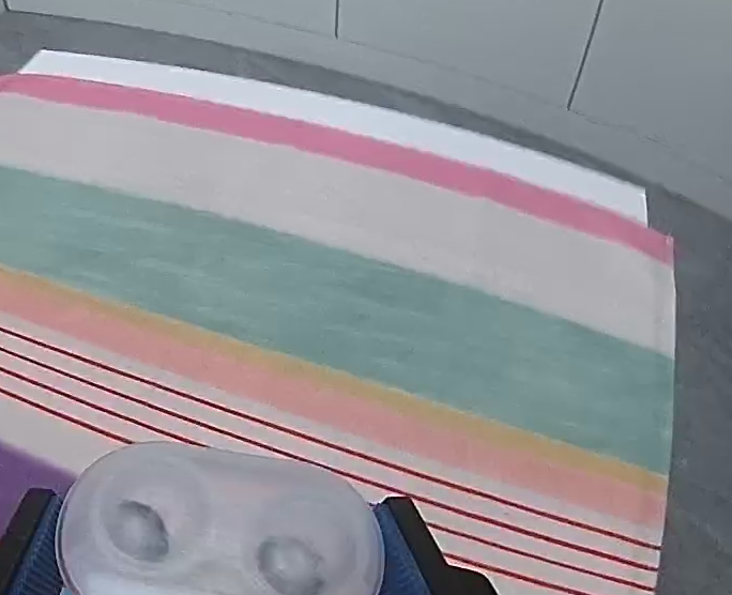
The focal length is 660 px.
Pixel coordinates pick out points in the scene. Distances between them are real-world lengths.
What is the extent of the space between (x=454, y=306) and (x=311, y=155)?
156 mm

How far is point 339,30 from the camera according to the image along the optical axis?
1.23 metres

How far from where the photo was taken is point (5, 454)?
1.006ft

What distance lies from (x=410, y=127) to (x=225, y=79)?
0.517 ft

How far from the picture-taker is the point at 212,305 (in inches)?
15.02

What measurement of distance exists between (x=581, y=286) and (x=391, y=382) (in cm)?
15.5

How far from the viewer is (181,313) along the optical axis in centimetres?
37.5

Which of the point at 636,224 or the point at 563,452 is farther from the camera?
the point at 636,224

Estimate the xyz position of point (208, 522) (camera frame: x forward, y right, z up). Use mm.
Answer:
(104, -26, -38)

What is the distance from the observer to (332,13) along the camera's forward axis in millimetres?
1211

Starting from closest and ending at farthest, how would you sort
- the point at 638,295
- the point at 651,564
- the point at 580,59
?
the point at 651,564, the point at 638,295, the point at 580,59

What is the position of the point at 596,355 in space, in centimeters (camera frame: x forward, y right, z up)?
(39.6, 14.6, -3.4)

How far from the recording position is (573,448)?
356mm

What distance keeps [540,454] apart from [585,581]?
75 millimetres

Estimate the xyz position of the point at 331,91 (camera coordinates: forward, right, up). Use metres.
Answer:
(1.272, -0.057, 0.409)

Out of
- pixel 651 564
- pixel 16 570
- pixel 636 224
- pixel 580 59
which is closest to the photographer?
pixel 16 570

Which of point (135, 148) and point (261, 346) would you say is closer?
point (261, 346)

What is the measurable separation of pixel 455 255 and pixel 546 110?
0.90 metres

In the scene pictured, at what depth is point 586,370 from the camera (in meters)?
0.39

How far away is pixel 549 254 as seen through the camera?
0.44m

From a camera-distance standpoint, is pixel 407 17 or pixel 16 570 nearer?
pixel 16 570

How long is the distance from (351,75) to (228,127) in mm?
896

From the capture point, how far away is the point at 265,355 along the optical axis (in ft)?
1.20
